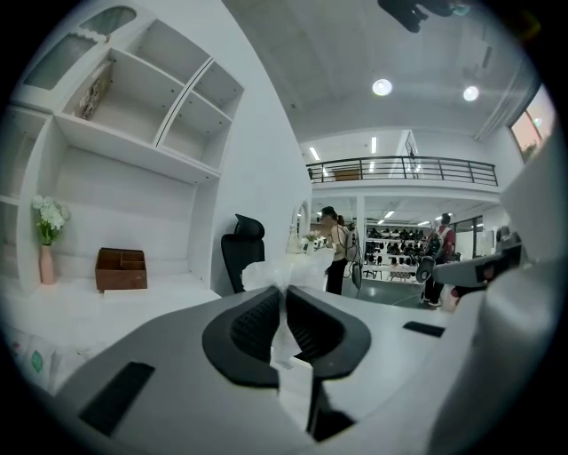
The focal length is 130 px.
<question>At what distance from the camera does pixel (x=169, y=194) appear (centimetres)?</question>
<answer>52.7 cm</answer>
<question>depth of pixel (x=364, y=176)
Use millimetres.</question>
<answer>3621 mm</answer>
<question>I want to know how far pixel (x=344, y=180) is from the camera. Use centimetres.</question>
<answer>368.1 cm</answer>
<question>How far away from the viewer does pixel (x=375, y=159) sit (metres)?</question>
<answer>3.322 m</answer>
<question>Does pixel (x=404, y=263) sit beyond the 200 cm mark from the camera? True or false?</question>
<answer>true</answer>
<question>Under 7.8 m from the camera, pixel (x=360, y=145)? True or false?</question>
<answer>true</answer>
